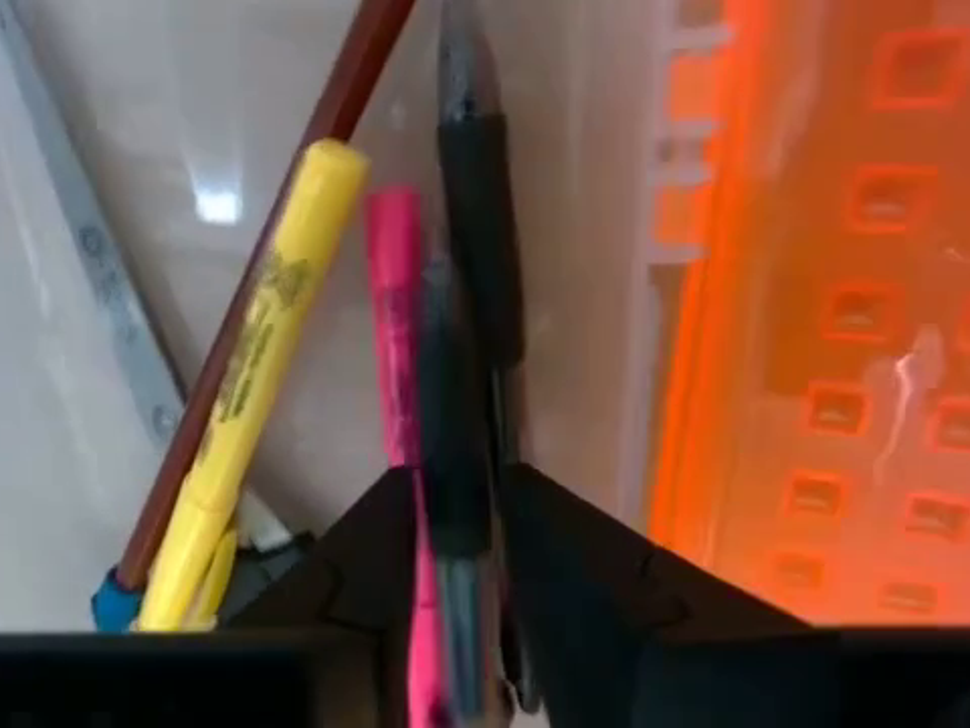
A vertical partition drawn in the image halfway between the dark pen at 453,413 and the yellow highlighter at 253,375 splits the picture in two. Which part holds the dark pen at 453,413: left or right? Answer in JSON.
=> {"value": "right"}
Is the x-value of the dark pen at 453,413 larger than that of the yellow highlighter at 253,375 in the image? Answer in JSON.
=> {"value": "yes"}
